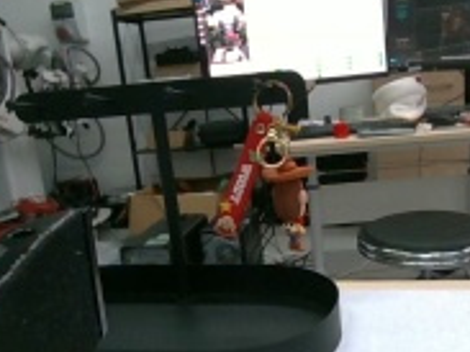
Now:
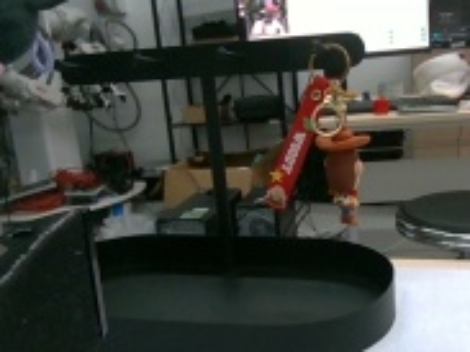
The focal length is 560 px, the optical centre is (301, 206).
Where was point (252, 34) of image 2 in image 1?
[214, 62]
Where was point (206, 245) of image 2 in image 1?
[162, 274]
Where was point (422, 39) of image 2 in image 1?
[380, 64]
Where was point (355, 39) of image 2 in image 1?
[295, 77]
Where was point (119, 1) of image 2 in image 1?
[81, 28]
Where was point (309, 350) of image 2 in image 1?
out of view
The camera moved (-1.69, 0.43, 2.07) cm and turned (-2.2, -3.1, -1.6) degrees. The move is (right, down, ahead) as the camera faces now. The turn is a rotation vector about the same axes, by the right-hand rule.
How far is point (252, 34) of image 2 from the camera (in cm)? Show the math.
In image 1: (214, 62)
Lens distortion: small
With the camera's turn undone = (214, 62) rotated by (2.2, 3.1, 1.6) degrees = (248, 38)
Disparity in x = 248 − 252 = -4 px, too small to triangulate
Depth by eye ≈ 177.6 cm
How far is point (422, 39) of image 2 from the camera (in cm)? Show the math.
In image 1: (380, 64)
Lens distortion: small
With the camera's turn undone = (380, 64) rotated by (2.2, 3.1, 1.6) degrees = (417, 42)
Disparity in x = 417 − 422 = -5 px, too small to triangulate
Depth by eye ≈ 177.0 cm
